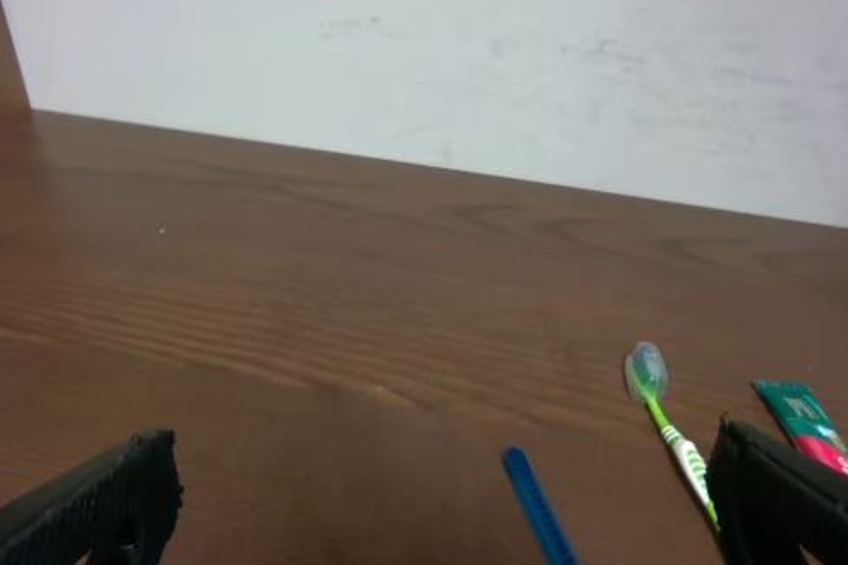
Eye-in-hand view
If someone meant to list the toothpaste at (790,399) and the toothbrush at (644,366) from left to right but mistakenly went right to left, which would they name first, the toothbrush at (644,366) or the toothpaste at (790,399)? the toothpaste
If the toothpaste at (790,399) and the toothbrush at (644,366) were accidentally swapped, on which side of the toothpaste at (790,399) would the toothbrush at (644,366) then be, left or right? right
